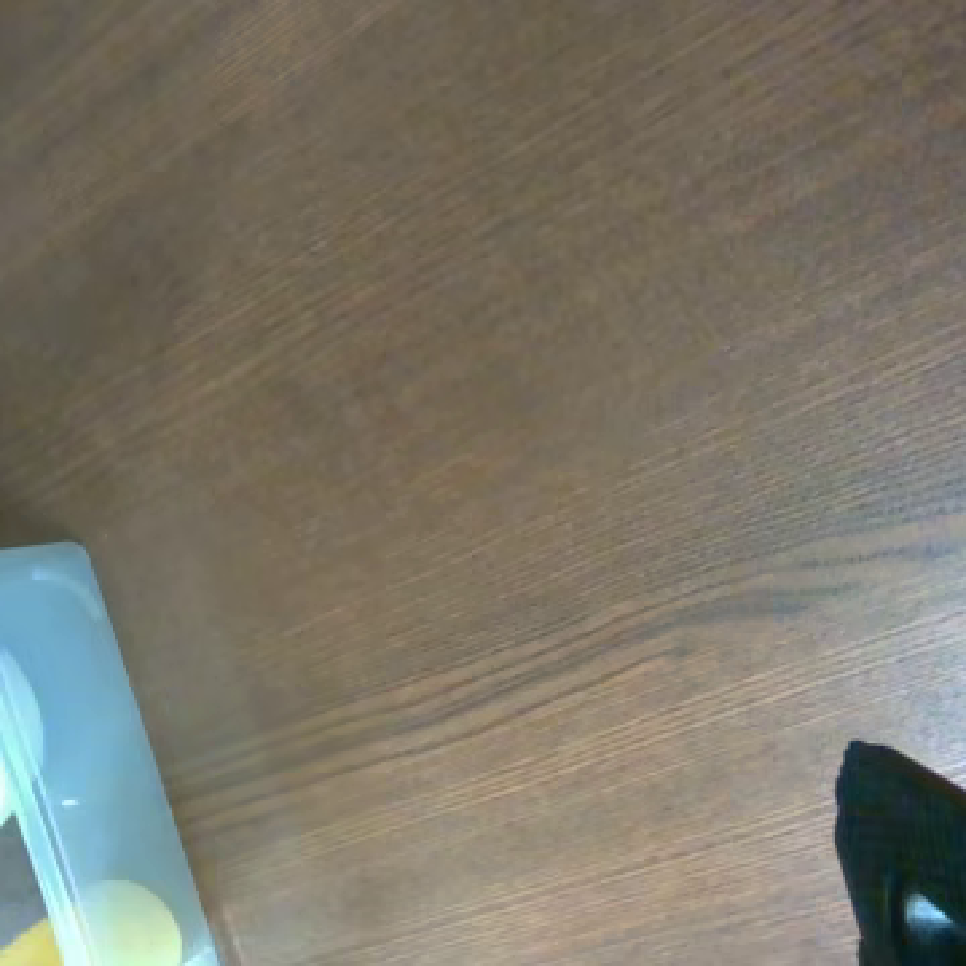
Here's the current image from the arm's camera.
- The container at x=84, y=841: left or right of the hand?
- Left.
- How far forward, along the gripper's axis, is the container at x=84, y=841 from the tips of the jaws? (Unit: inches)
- 6.8 inches.
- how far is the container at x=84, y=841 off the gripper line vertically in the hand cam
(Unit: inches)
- 7.6 inches down.
